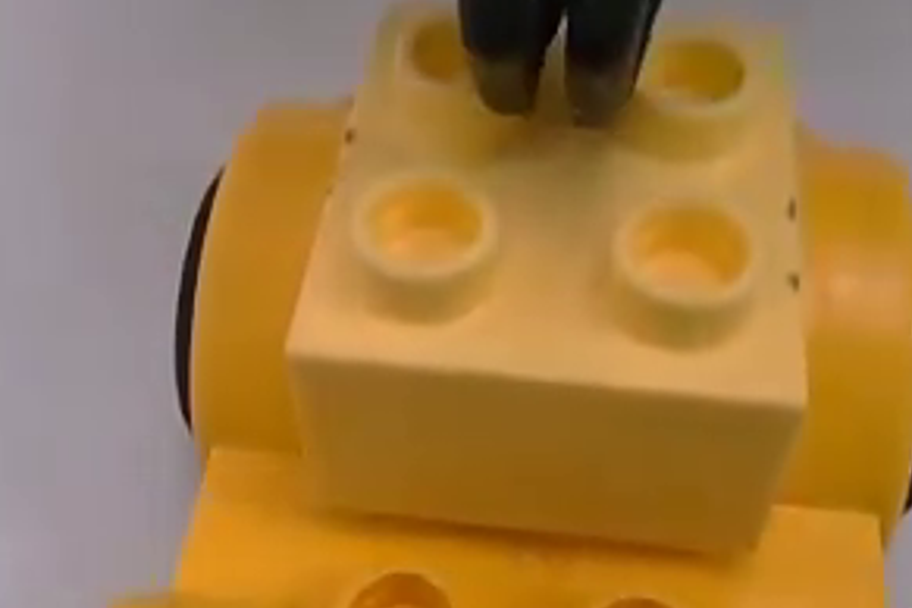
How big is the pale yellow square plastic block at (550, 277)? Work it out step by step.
Physical span ≈ 3.2 cm
Endpoints: (310, 261), (798, 295)
Span in pixels = √((798 - 310)² + (295 - 261)²) = 489 px
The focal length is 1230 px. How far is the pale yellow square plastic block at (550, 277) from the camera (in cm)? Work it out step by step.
Depth = focal length · physical span / span in pixels = 1230 · 3.2 / 489 = 8.0 cm
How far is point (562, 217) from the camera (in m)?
0.083
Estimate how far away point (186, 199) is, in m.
0.137
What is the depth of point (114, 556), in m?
0.111
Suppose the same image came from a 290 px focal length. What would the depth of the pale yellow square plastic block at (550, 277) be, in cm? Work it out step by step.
Depth = focal length · physical span / span in pixels = 290 · 3.2 / 489 = 1.9 cm
